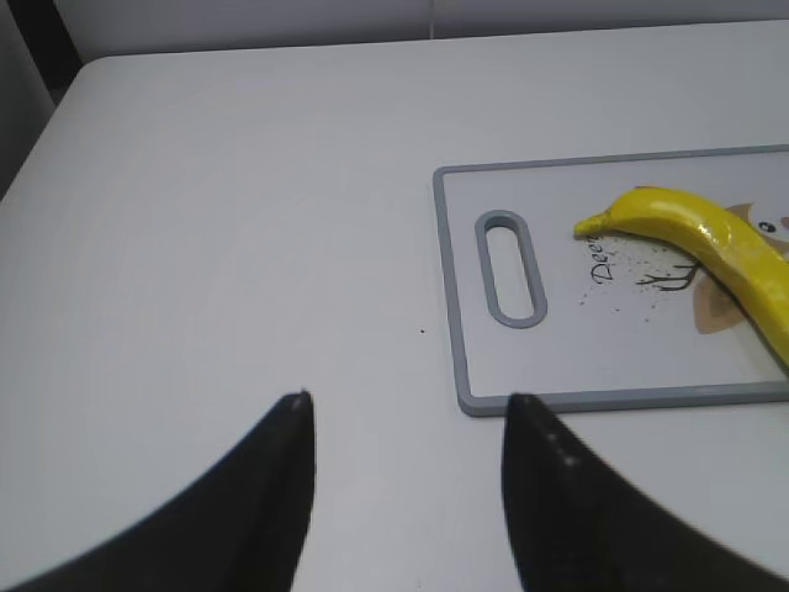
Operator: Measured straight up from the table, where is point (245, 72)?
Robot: 0.0 centimetres.
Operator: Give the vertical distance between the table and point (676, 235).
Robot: 1.8 centimetres.
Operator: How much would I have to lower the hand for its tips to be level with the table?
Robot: 22.7 centimetres.
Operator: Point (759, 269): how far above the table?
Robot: 3.1 centimetres.
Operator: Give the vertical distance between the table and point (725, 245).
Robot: 3.0 centimetres.
